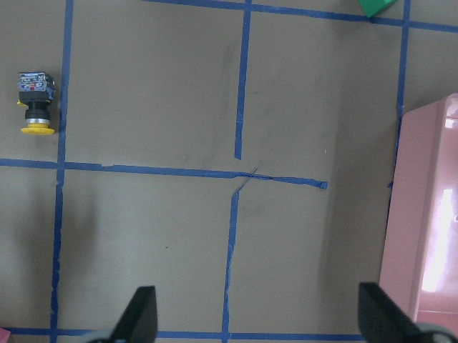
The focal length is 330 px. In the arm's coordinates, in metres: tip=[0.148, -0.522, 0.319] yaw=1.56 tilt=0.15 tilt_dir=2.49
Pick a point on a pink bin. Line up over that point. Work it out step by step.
Pink bin: pixel (418, 276)
Going straight down, the gripper lands at: (220, 213)
Offset right in the picture ~ 0.239 m
Offset up in the picture ~ -0.076 m
Picture right, in the arm's axes = (cos(yaw), sin(yaw)) = (cos(1.56), sin(1.56)) = (0.011, 1.000)
Picture up, in the arm's axes = (-sin(yaw), cos(yaw)) = (-1.000, 0.011)
Move = offset right * picture right + offset up * picture up = 0.239 * (0.011, 1.000) + (-0.076) * (-1.000, 0.011) = (0.079, 0.238) m
New position = tip + move = (0.148, -0.522) + (0.079, 0.238) = (0.227, -0.284) m
Distance to move = sqrt(0.079**2 + 0.238**2) = 0.251 m
Lined up already (within 0.02 m)? 0.251 >= 0.02, so no
